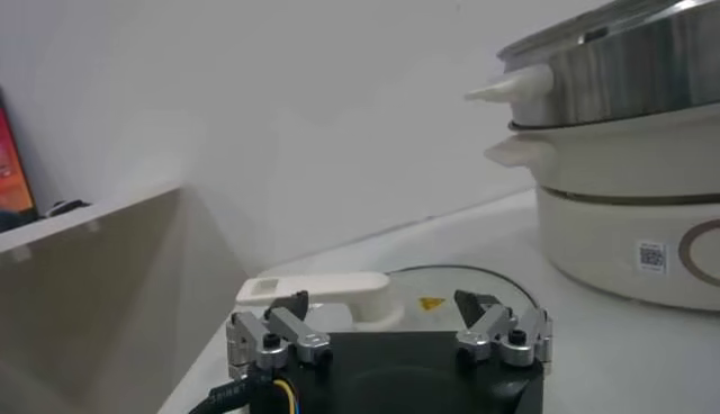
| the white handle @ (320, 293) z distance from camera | 32.8 centimetres. |
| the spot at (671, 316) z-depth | 26.0 centimetres. |
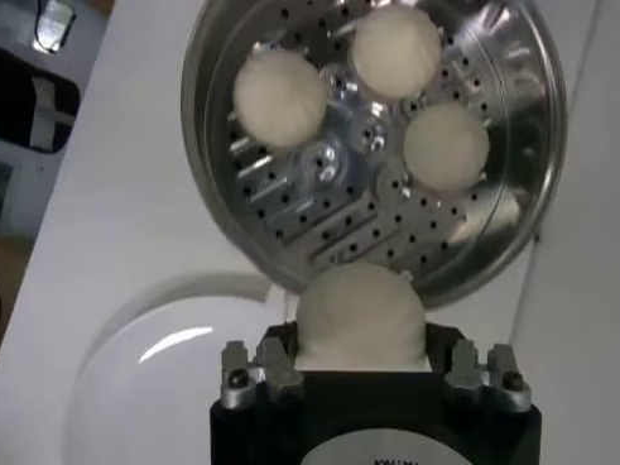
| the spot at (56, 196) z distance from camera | 48.4 centimetres. |
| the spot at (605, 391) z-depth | 44.2 centimetres. |
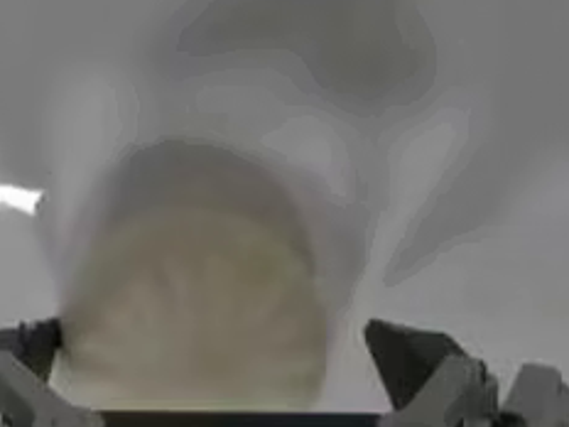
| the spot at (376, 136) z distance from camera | 24.4 centimetres. |
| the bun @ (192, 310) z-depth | 24.6 centimetres. |
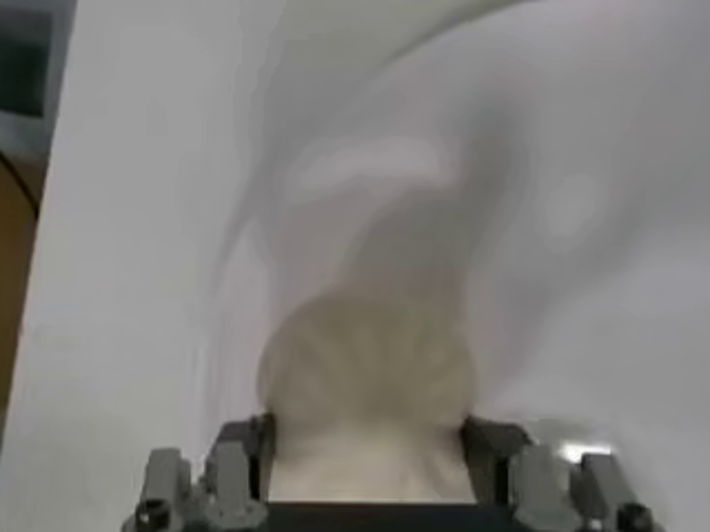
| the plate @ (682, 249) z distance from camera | 27.2 centimetres. |
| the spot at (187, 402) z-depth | 30.5 centimetres. |
